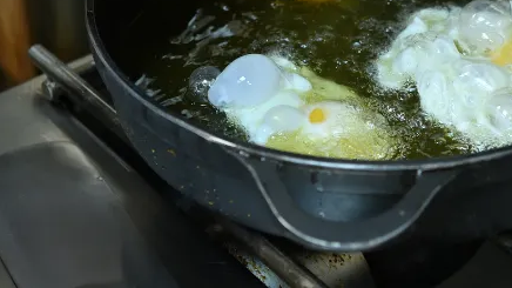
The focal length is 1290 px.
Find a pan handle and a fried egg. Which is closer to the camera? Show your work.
Pan handle: at (345, 229), depth: about 65.3 cm
Fried egg: at (496, 71), depth: about 79.8 cm
Depths: 65.3 < 79.8
Closer to the camera: pan handle
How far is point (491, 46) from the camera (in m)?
0.828
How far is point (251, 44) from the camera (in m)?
0.847
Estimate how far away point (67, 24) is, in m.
1.062
